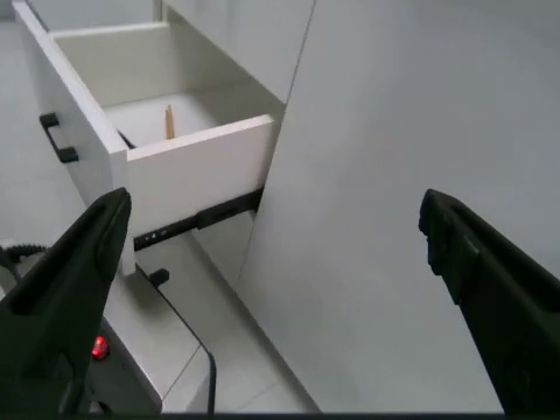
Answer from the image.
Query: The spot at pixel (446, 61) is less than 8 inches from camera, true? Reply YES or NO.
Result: NO
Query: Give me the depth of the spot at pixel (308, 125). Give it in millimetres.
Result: Looks like 450 millimetres.
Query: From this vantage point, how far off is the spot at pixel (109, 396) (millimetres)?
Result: 486 millimetres, roughly.
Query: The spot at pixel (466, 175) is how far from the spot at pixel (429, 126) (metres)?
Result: About 0.051 metres, straight-line.
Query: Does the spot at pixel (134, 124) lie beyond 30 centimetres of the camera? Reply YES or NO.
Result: YES
